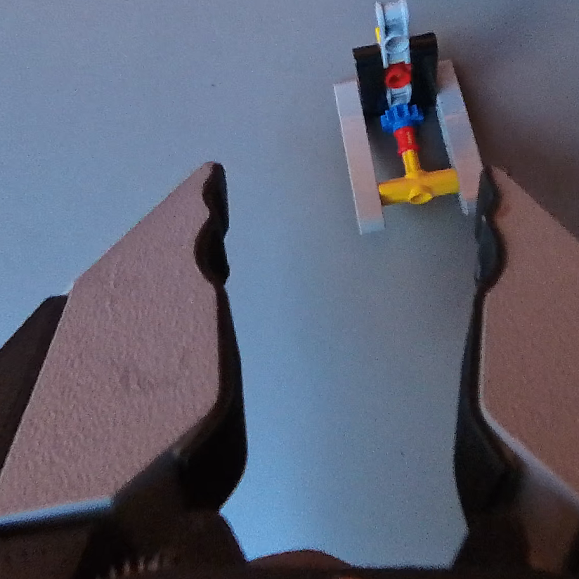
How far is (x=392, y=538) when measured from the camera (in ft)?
0.580

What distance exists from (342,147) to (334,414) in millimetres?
87

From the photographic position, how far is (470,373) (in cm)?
7.8

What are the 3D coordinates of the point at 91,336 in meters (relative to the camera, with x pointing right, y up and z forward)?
(-0.028, -0.006, 0.089)

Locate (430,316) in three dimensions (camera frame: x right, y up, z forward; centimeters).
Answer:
(4.6, -0.8, 17.8)

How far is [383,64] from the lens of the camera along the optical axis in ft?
0.512

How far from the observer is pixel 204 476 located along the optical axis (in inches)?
3.00

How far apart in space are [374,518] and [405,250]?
0.082 m

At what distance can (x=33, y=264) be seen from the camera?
204mm

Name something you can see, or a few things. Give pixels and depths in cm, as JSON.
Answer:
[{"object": "small grey-framed assembly", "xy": [402, 124], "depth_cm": 17.2}]

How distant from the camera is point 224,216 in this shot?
0.130 m

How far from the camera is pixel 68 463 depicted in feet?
0.238

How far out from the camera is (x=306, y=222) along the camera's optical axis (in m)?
0.188
